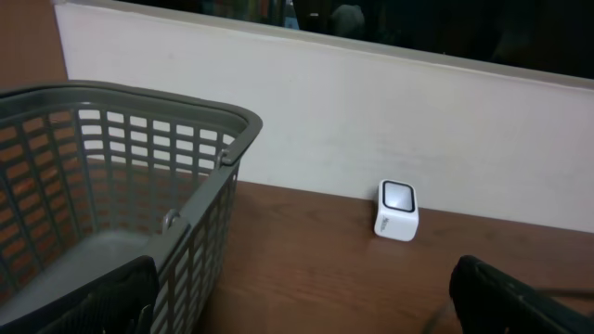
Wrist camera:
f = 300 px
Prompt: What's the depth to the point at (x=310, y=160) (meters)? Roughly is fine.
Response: 0.75 meters

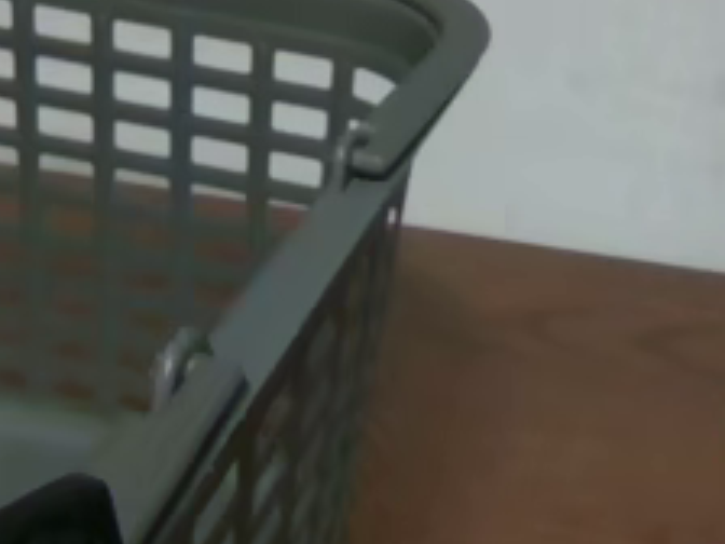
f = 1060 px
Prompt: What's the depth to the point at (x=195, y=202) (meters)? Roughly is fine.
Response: 0.50 meters

